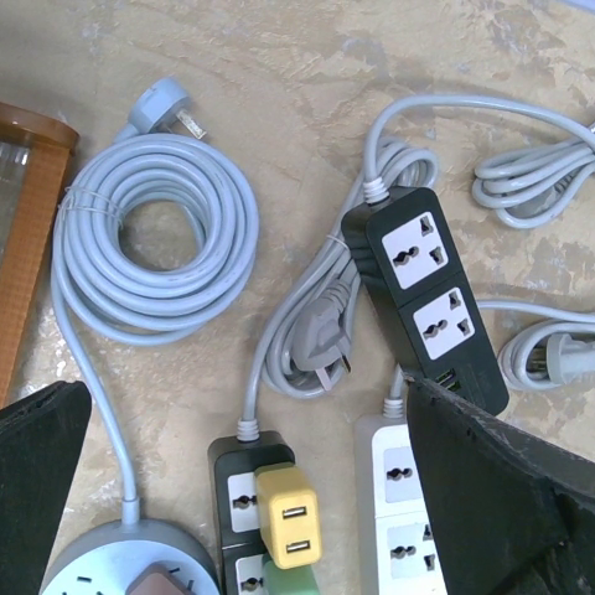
(1) If you cut out the white power strip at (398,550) and the yellow plug and pasted them in a row keeping their left-to-right order, which would be leftmost, the yellow plug or the white power strip?
Solution: the yellow plug
(2) After a pan to centre the white power strip that stops halfway, on which side of centre does the white power strip remain, right or left?
Solution: right
